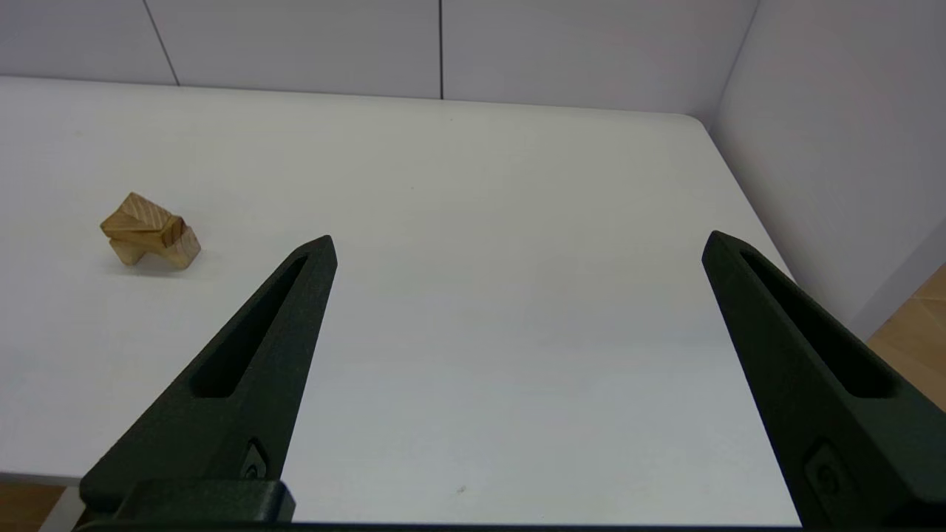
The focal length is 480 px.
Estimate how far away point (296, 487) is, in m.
0.29
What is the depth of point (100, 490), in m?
0.06
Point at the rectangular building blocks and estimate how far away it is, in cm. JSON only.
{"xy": [144, 229], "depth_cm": 40.6}
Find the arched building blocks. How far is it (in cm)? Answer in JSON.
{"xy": [164, 252], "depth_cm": 41.5}
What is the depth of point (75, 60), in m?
0.67
